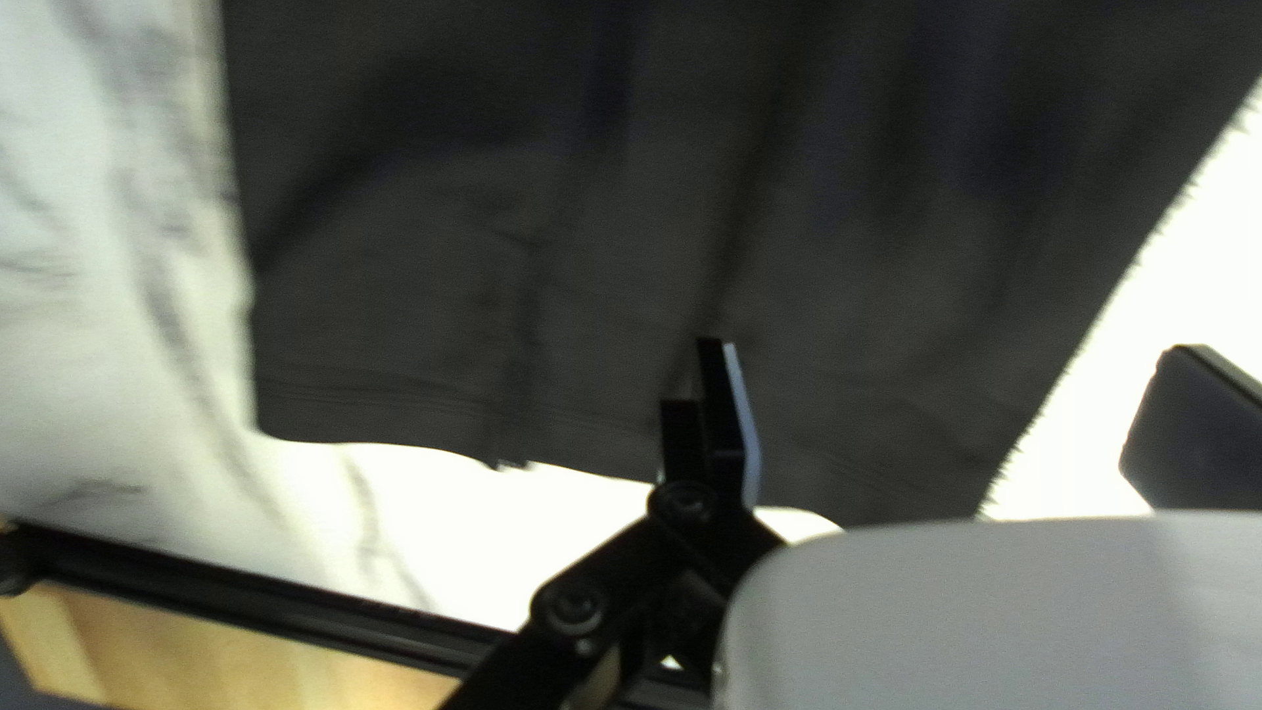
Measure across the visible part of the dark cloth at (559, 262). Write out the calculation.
Physical span ≈ 23.7 cm
Edges: (253, 262), (1127, 262)
Span in pixels = 1127 - 253 = 874 px
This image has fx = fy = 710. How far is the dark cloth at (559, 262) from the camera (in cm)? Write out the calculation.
Depth = focal length * physical span / span in pixels = 710 * 23.7 / 874 = 19.3 cm
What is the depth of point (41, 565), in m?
0.327
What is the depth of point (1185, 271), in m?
0.183
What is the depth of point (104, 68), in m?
0.205
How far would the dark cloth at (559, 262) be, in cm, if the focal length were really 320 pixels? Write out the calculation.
Depth = focal length * physical span / span in pixels = 320 * 23.7 / 874 = 8.7 cm
